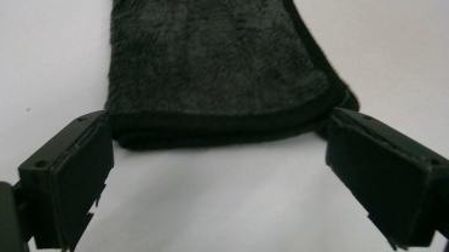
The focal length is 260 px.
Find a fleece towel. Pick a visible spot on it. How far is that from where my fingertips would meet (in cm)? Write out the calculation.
Where the fingertips would meet: pixel (215, 124), depth: about 11.4 cm
Fleece towel: pixel (223, 78), depth: about 16.6 cm
Forward = object depth - fingertip depth = 16.6 - 11.4 = 5.2 cm
Right of the fingertips: about 1.0 cm
Down from the fingertips: about -2.6 cm
Total distance = sqrt(forward^2 + right^2 + down^2) = sqrt(5.2^2 + 1.0^2 + (-2.6)^2) = 5.9 cm
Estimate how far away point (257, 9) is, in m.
0.202
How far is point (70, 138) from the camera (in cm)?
7.6
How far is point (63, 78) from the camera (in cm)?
18.2
